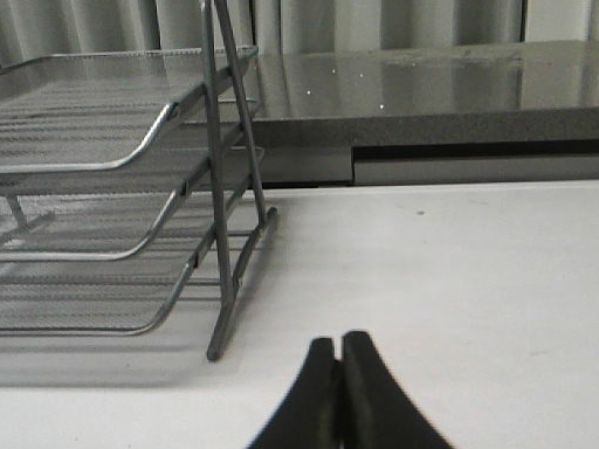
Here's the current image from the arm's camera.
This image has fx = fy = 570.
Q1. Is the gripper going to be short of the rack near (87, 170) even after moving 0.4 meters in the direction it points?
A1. no

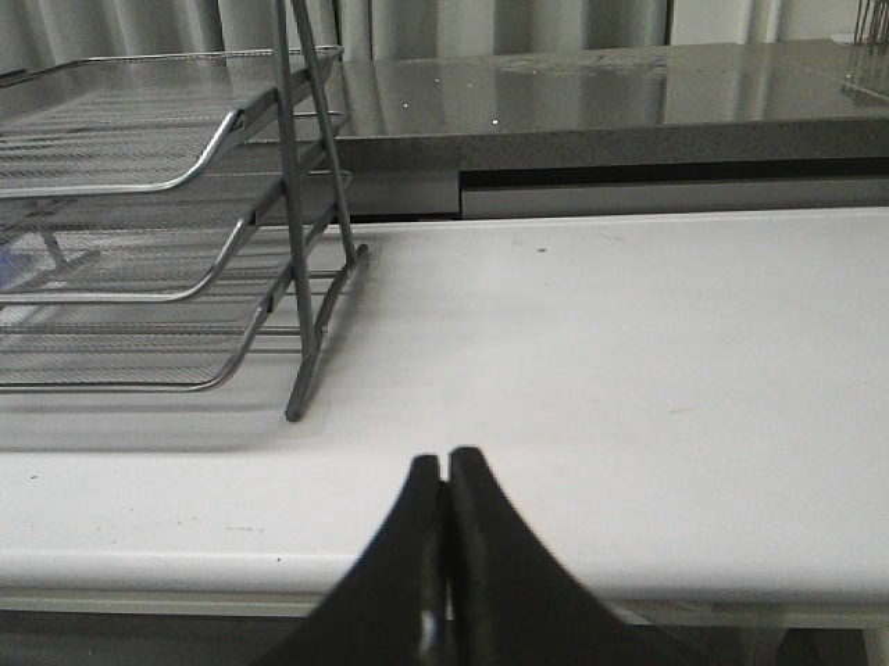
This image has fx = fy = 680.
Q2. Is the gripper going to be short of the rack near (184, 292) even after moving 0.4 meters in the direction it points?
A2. no

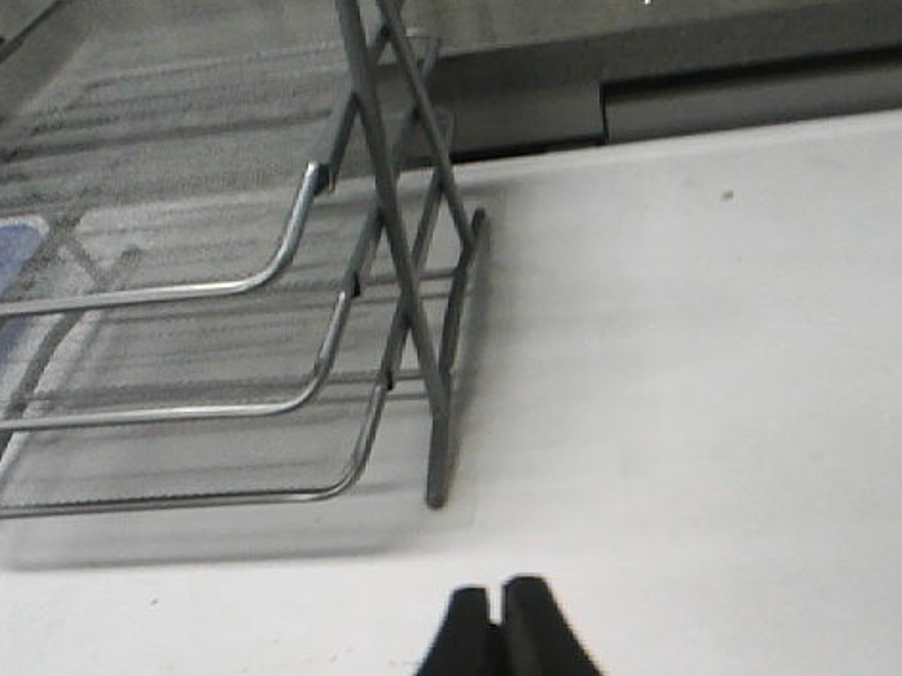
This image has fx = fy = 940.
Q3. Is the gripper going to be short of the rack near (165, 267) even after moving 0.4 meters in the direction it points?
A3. no

